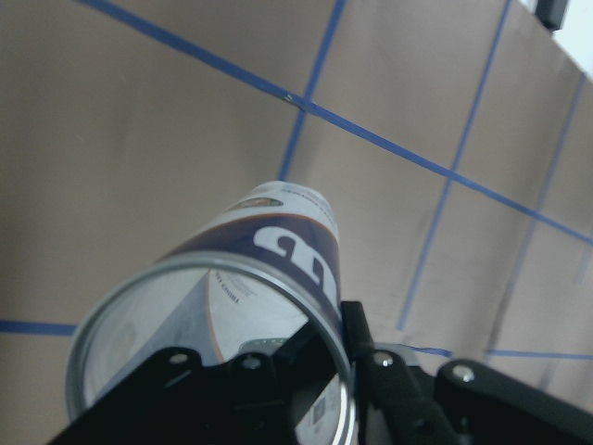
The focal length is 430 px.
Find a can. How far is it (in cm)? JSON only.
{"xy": [229, 294], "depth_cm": 21.7}
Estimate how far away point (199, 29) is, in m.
0.334
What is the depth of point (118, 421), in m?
0.090
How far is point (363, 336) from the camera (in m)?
0.131
